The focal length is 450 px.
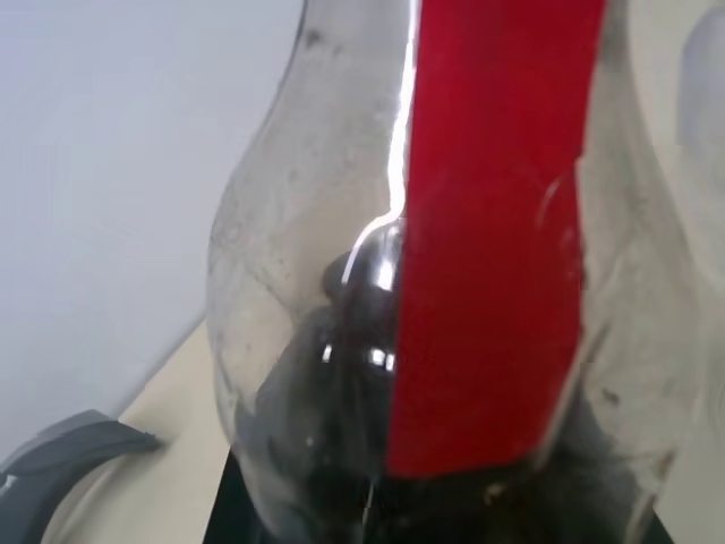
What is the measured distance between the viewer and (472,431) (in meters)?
0.090

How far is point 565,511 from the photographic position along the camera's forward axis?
77 mm

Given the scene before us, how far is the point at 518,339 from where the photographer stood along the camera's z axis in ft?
0.355

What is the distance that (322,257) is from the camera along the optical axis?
0.579ft

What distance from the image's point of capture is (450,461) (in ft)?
0.261

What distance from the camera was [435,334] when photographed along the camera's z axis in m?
0.107

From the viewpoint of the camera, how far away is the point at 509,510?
7.2 centimetres

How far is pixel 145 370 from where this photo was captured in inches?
21.38
